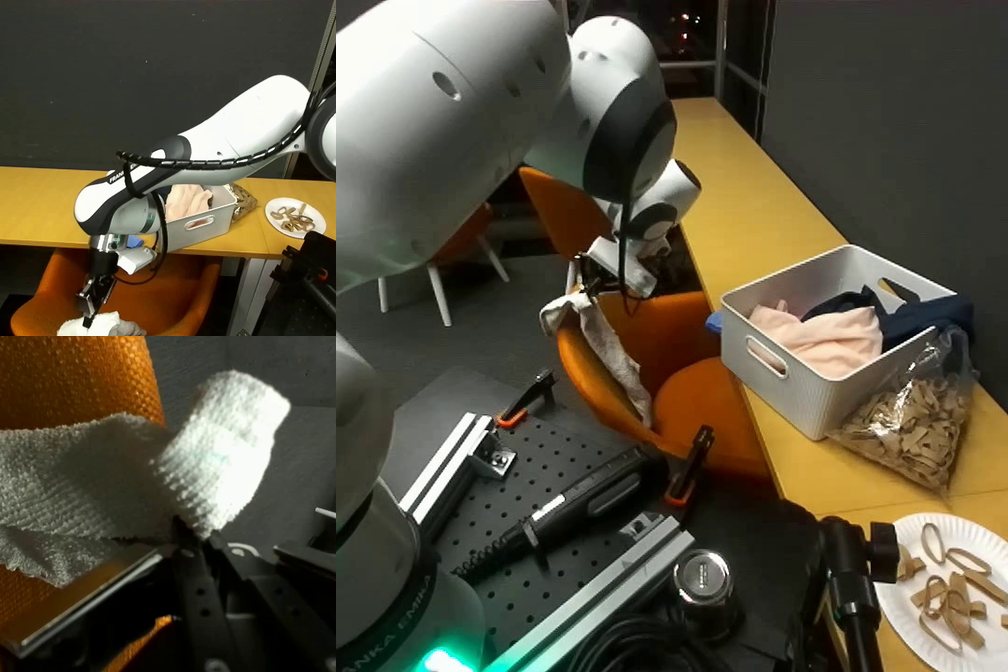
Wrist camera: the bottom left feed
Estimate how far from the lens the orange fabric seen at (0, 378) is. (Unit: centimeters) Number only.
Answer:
20.3
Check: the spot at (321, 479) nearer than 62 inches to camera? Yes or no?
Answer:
No
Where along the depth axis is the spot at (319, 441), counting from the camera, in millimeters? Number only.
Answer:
2500
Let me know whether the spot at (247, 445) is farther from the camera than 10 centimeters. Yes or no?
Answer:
Yes
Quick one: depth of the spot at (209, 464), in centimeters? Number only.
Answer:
14.3
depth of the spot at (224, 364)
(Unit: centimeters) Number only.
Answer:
158.9
